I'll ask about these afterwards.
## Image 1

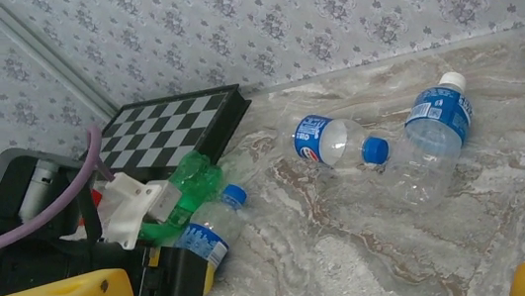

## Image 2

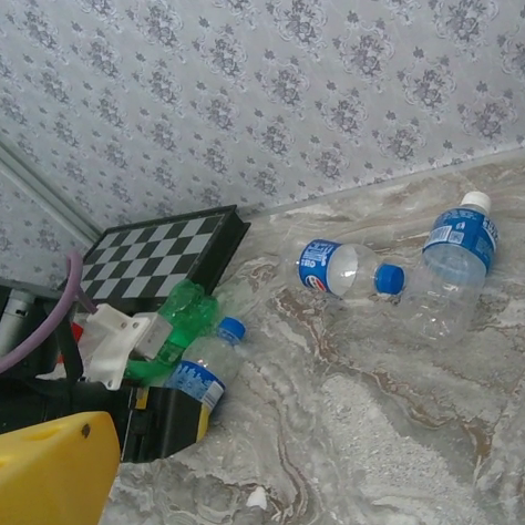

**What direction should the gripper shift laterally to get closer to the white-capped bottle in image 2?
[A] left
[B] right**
[B]

